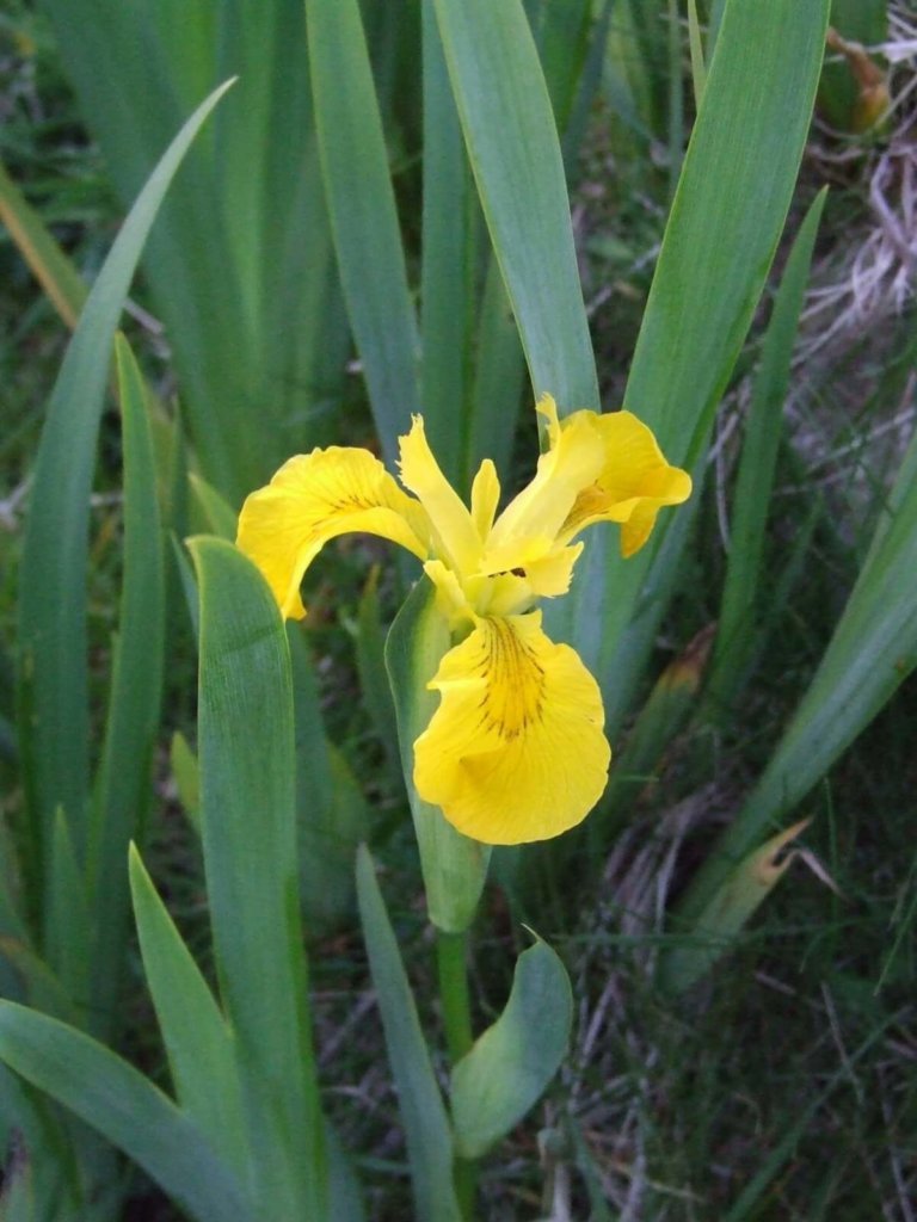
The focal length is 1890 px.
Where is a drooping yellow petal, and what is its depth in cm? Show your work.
Pixel: (512, 735)
Opposite edges: (510, 844), (515, 616)
Size in the image = √((515 - 510)² + (844 - 616)²) = 228 px
True size ≈ 3.8 cm
Depth = focal length · true size / size in the image = 1890 · 3.8 / 228 = 31.5 cm
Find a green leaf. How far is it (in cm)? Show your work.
Pixel: (67, 538)
Opposite edges: (49, 911), (214, 92)
Size in the image = √((214 - 49)² + (911 - 92)²) = 835 px
True size ≈ 19.0 cm
Depth = focal length · true size / size in the image = 1890 · 19.0 / 835 = 43.0 cm
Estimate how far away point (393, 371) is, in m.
0.456
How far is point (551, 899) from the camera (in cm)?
47.4
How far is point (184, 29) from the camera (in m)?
0.483
